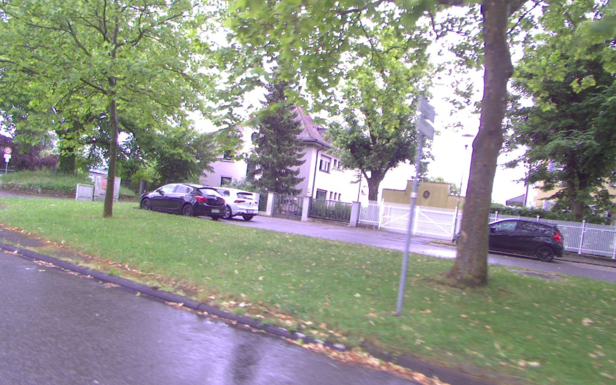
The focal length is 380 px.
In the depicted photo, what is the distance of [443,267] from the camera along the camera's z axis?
7.94 m

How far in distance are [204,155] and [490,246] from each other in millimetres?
29869

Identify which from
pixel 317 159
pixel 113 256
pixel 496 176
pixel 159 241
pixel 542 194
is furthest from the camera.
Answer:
pixel 317 159

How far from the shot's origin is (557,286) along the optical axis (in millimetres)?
7177

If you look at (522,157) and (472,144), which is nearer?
(472,144)

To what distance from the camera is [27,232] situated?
9.58 metres

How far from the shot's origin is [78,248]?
802 centimetres

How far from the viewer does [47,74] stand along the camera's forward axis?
37.3ft

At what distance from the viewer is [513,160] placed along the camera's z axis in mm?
20365

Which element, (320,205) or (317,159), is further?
(317,159)

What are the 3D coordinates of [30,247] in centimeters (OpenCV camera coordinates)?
(-574, 110, 803)

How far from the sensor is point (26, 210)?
13.9 meters

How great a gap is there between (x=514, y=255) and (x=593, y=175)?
662 cm

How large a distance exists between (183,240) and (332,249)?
12.5ft

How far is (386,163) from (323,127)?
62.9 ft

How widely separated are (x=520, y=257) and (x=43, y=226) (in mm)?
16424

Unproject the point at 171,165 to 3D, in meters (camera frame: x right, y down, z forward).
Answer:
(-11.21, -2.12, 31.65)

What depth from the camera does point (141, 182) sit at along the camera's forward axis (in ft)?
119

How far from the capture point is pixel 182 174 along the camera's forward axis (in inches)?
1250

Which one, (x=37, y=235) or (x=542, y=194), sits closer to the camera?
(x=37, y=235)

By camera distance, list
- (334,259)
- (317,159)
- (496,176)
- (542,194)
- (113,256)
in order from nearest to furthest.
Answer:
(496,176) → (113,256) → (334,259) → (542,194) → (317,159)

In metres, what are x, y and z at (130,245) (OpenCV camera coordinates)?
(-3.88, 1.12, 8.38)

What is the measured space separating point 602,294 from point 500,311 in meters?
2.70
